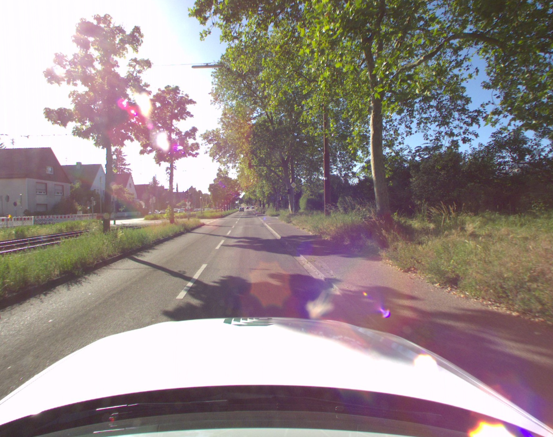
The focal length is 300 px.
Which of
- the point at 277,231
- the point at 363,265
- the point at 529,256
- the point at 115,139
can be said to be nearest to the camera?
the point at 529,256

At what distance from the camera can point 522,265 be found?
4650 millimetres

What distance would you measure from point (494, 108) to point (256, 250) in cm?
724

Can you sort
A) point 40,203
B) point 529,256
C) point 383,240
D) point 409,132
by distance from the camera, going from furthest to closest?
point 40,203
point 409,132
point 383,240
point 529,256

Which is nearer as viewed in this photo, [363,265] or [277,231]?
[363,265]

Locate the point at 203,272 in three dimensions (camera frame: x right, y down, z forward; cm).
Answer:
(-178, 126, 704)

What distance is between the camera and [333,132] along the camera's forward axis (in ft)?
46.0

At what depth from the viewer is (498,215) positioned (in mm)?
12275

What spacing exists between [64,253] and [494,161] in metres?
18.1

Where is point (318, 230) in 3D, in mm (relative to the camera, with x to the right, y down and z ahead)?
(1854, 521, 14153)

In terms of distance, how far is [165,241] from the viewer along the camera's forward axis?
43.6 ft

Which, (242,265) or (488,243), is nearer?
(488,243)

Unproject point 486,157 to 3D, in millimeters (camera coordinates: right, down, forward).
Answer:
(10640, -3114, 16547)

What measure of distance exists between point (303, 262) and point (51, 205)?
49.5m

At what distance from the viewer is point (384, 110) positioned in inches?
198

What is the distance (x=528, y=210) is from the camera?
13128mm

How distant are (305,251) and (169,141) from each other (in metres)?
15.1

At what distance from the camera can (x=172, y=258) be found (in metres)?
8.62

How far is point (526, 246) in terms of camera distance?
5.55 meters

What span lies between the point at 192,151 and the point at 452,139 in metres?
16.1

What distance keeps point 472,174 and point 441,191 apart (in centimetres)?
163

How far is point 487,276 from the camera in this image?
4605 mm

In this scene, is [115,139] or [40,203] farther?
[40,203]
